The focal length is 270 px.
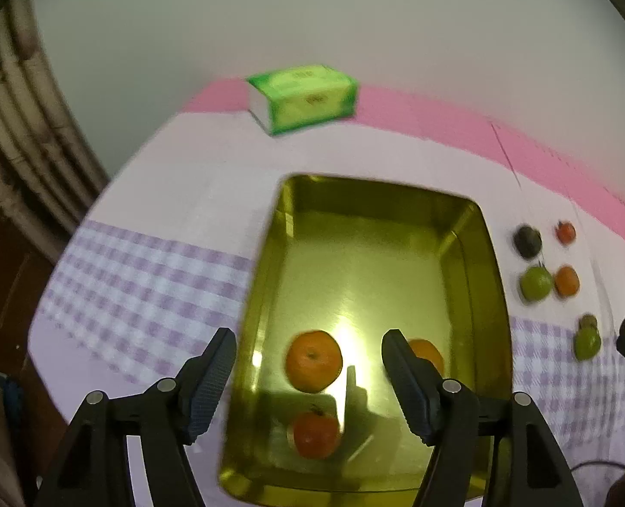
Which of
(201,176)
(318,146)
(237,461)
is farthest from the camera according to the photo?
(318,146)

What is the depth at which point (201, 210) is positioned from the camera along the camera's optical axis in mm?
255

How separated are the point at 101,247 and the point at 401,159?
0.373 metres

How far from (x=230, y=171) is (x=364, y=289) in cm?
19.9

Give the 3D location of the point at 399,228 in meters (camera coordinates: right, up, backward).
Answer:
(0.082, 0.024, -0.241)

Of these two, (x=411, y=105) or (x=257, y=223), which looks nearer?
(x=257, y=223)

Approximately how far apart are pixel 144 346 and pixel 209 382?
15.0 centimetres

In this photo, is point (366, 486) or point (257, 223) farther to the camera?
point (257, 223)

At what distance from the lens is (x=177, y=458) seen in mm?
43

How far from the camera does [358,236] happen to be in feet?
0.772

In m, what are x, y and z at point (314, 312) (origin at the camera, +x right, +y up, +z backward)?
(0.002, -0.045, -0.199)

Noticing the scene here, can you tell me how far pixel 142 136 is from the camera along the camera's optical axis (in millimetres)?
624

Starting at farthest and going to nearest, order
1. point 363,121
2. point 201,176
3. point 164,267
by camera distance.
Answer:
point 363,121 > point 201,176 > point 164,267

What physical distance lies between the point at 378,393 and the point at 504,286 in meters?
0.163

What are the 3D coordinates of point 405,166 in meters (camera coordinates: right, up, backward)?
(0.112, 0.106, -0.295)

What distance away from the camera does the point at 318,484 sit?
0.129m

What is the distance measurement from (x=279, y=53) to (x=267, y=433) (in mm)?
559

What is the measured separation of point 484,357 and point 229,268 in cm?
22.1

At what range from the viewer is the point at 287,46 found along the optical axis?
1.236 ft

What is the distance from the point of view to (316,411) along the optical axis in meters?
0.146

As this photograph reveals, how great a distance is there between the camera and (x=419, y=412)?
0.068 m

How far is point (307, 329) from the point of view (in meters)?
0.191
